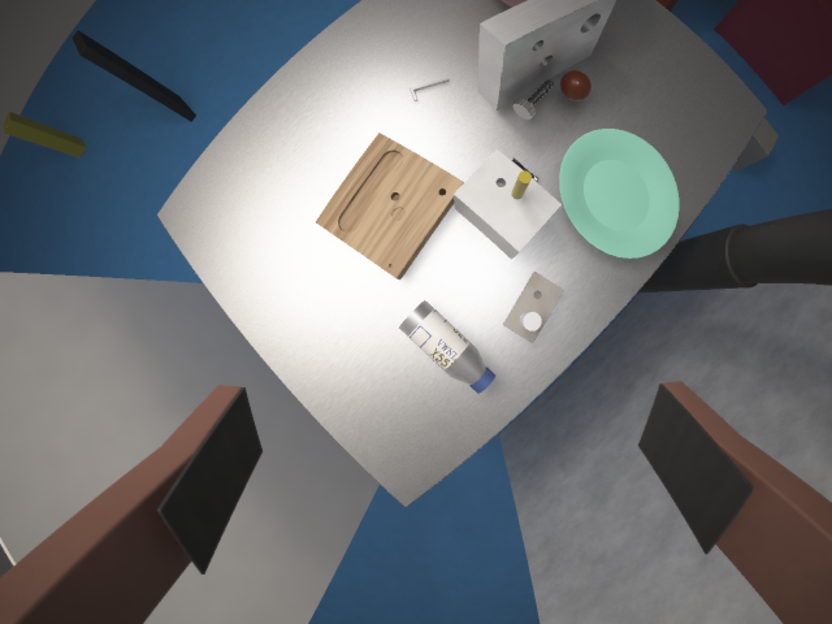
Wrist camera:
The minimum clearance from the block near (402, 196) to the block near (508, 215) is 5 mm.
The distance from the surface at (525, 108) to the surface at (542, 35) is 105 mm.
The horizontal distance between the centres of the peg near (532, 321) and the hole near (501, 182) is 151 mm.
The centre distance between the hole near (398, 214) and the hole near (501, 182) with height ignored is 117 mm.
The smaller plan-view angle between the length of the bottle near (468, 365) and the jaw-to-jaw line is 43 deg.
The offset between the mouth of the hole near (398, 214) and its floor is 3 mm.
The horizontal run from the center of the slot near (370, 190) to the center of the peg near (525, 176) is 167 mm.
